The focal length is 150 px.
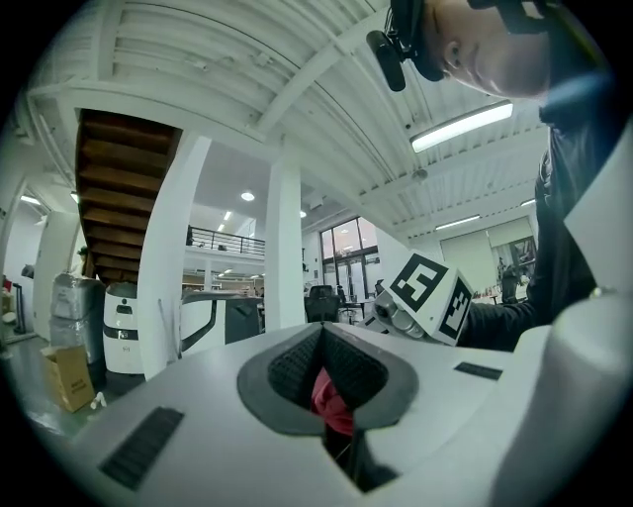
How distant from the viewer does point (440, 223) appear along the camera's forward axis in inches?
131.60

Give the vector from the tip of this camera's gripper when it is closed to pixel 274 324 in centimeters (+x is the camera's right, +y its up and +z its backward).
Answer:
(-34.2, -50.3, -89.1)

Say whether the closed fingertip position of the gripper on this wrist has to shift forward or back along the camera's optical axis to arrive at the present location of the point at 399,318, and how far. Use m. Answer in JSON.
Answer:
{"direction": "forward", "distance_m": 0.031}

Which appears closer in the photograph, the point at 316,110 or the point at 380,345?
the point at 380,345

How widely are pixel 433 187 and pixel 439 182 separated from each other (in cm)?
16.9

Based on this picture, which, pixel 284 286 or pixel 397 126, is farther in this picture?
pixel 397 126

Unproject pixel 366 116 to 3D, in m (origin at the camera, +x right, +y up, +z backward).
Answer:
(0.473, 1.352, -1.188)

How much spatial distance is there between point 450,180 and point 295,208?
9.308 feet

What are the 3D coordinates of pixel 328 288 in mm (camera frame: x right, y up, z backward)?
(125, -566, -2061)

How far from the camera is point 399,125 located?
122.9 centimetres

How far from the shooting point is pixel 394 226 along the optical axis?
3916 millimetres

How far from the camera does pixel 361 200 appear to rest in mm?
2572

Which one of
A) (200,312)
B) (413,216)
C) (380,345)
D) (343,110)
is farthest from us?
(413,216)

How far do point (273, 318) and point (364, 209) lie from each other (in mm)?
2318

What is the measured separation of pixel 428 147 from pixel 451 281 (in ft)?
5.81

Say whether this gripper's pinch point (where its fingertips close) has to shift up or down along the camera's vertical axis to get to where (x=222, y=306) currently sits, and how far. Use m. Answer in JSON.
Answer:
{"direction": "down", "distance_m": 0.432}

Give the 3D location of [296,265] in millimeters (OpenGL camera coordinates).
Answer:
(-187, -135, -1154)

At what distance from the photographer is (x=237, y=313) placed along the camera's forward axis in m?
1.14

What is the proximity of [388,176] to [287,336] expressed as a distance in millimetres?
2613

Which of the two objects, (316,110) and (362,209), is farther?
(362,209)

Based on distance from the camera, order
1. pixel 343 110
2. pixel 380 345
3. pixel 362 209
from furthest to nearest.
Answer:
pixel 362 209
pixel 343 110
pixel 380 345

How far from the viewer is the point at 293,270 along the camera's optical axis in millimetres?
1122

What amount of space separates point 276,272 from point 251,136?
1261 millimetres

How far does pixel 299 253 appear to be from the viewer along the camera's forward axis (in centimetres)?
120.0

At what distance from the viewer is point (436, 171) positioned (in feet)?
5.58

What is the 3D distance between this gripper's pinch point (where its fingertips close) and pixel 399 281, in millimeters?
91

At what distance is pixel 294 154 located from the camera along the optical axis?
4.729 feet
